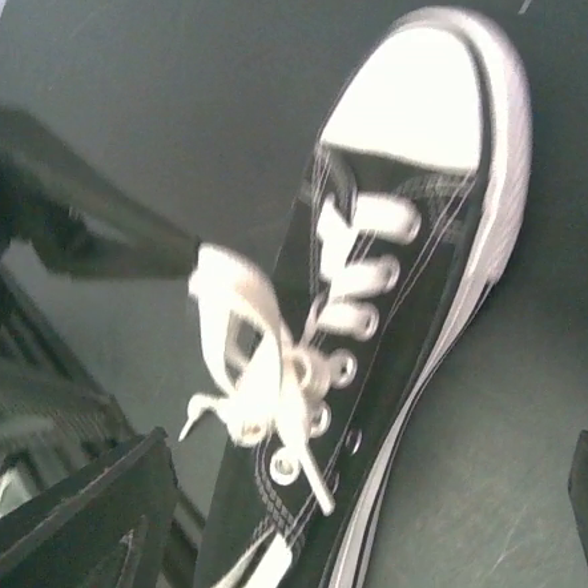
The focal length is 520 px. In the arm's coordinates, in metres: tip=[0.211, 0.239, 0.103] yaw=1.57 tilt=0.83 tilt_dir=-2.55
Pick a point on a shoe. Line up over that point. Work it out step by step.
Shoe: at (323, 353)
Where the gripper would land: (522, 425)
Gap right in the picture ≈ -0.045 m
Gap up in the picture ≈ 0.024 m
Picture right, in the arm's axes = (cos(yaw), sin(yaw)) = (cos(1.57), sin(1.57)) = (0.001, 1.000)
Picture up, in the arm's axes = (-sin(yaw), cos(yaw)) = (-1.000, 0.001)
Move = gap right × picture right + gap up × picture up = -0.045 × (0.001, 1.000) + 0.024 × (-1.000, 0.001) = (-0.024, -0.045) m
Target = tip + move = (0.211, 0.239) + (-0.024, -0.045) = (0.187, 0.194) m
Distance to move = √((-0.024)² + (-0.045)²) = 0.051 m
Already lined up (within 0.02 m)? 0.051 ≥ 0.02, so no
